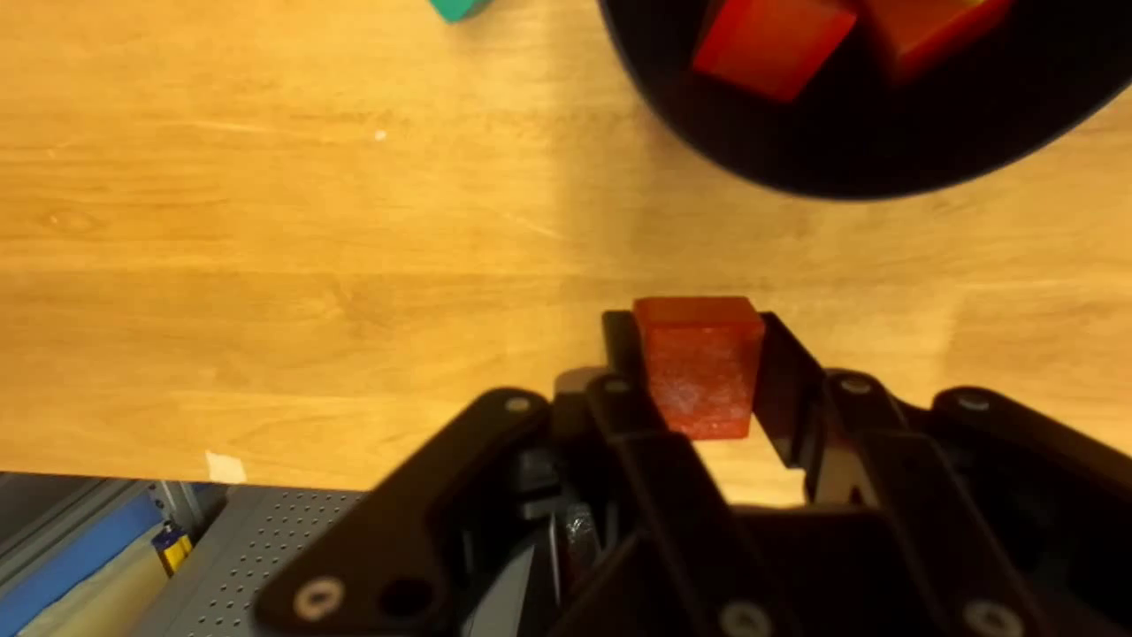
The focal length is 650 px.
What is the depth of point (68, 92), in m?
0.297
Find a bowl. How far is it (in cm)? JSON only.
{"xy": [870, 140], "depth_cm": 22.8}
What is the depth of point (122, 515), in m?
0.943
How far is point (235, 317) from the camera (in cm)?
34.5
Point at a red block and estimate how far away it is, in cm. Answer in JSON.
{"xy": [701, 333], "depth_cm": 14.9}
